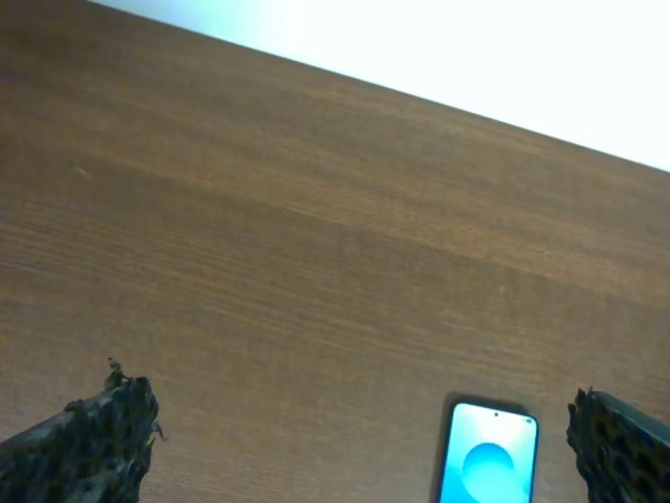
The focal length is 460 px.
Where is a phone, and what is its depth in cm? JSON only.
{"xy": [487, 467], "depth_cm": 36.4}
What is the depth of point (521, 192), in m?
0.446
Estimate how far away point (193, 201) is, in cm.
39.3
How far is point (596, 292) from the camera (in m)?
0.430
